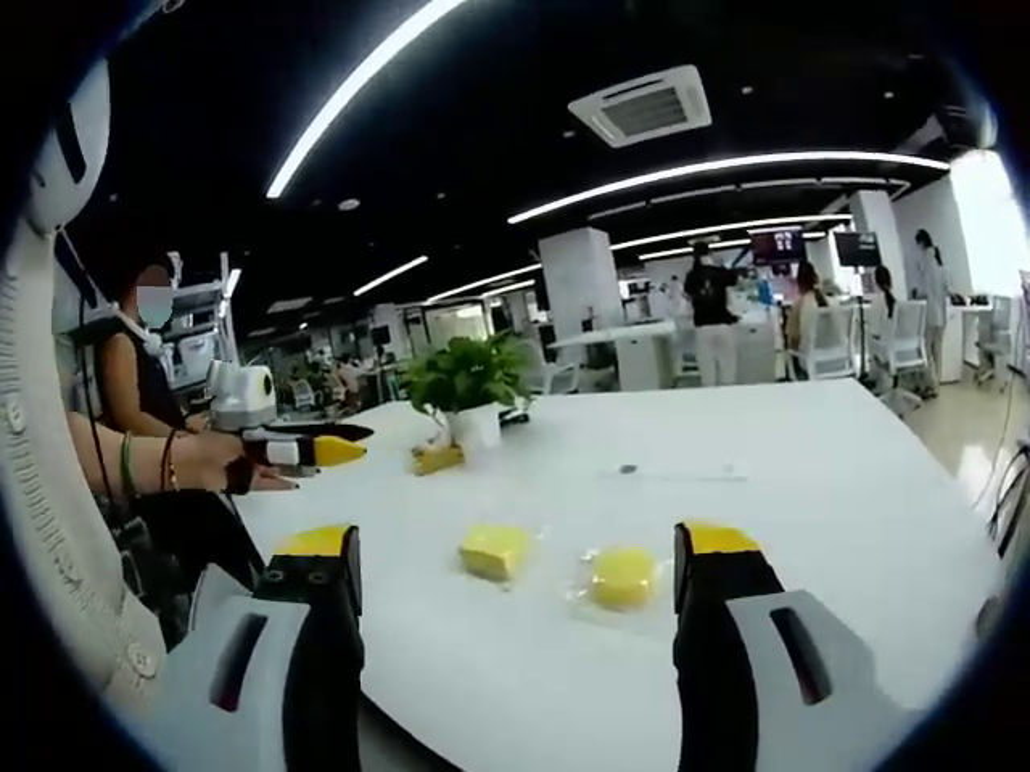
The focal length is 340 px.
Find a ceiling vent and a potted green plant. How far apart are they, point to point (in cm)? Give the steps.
Ceiling vent: at (655, 105), depth: about 169.0 cm
Potted green plant: at (462, 381), depth: about 82.5 cm
Offset in the image plane: about 228.0 cm
Depth offset = 169.0 - 82.5 = 86.5 cm
Distance = sqrt(offset in the image plane^2 + depth offset^2) = sqrt(228.0^2 + 86.5^2) = 243.9 cm
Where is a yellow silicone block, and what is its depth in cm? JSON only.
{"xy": [491, 550], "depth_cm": 42.1}
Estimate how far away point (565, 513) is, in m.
0.551
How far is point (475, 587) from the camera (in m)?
0.400
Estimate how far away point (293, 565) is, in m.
0.073
